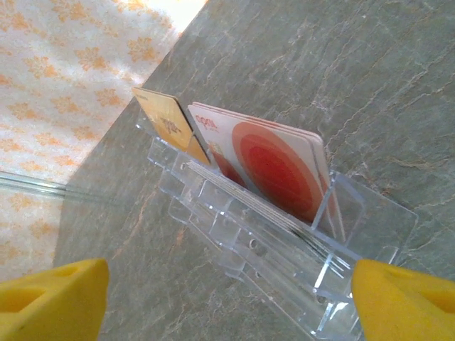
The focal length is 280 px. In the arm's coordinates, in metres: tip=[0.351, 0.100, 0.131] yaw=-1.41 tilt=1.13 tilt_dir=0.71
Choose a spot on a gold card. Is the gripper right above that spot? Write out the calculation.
Gold card: at (167, 124)
Going straight down, the gripper lands at: (374, 280)
Error right in the picture ~ -0.090 m
Error up in the picture ~ 0.110 m
Picture right, in the arm's axes = (cos(yaw), sin(yaw)) = (cos(-1.41), sin(-1.41)) = (0.160, -0.987)
Picture up, in the arm's axes = (-sin(yaw), cos(yaw)) = (0.987, 0.160)
Move = error right * picture right + error up * picture up = -0.090 * (0.160, -0.987) + 0.110 * (0.987, 0.160) = (0.094, 0.106) m
New position = tip + move = (0.351, 0.100) + (0.094, 0.106) = (0.445, 0.206) m
Length of the move = sqrt(0.094**2 + 0.106**2) = 0.142 m
Lined up (within 0.02 m)? 0.142 >= 0.02, so no
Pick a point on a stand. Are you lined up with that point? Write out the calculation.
Stand: at (234, 234)
Going straight down, the gripper lands at: (374, 280)
Error right in the picture ~ -0.115 m
Error up in the picture ~ 0.043 m
Picture right, in the arm's axes = (cos(yaw), sin(yaw)) = (cos(-1.41), sin(-1.41)) = (0.160, -0.987)
Picture up, in the arm's axes = (-sin(yaw), cos(yaw)) = (0.987, 0.160)
Move = error right * picture right + error up * picture up = -0.115 * (0.160, -0.987) + 0.043 * (0.987, 0.160) = (0.024, 0.120) m
New position = tip + move = (0.351, 0.100) + (0.024, 0.120) = (0.375, 0.220) m
Length of the move = sqrt(0.024**2 + 0.120**2) = 0.122 m
Lined up (within 0.02 m)? 0.122 >= 0.02, so no
